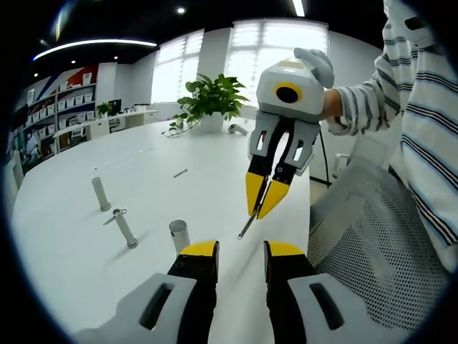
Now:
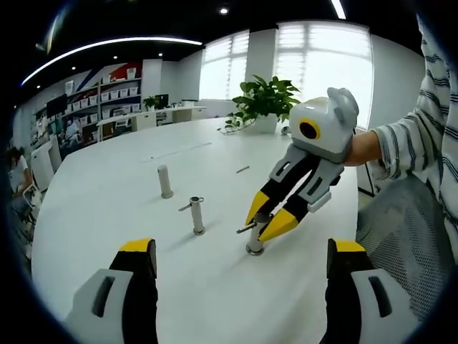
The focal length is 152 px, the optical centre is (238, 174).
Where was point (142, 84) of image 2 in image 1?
[96, 90]
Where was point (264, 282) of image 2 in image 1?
hidden
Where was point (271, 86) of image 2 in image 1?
[217, 84]
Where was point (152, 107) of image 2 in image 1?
[105, 113]
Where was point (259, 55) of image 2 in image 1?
[211, 55]
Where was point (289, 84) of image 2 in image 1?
[235, 80]
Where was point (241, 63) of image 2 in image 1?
[193, 63]
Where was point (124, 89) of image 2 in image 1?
[79, 96]
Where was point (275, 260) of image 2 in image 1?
hidden
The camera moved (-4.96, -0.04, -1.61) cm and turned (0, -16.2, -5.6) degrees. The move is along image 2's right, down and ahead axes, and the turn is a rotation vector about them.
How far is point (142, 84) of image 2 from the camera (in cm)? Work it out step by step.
In image 1: (96, 90)
Lens distortion: too large to triangulate
Estimated depth ~ 361.1 cm
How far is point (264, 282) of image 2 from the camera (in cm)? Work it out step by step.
In image 1: hidden, so can't triangulate
Estimated depth ~ 15.1 cm
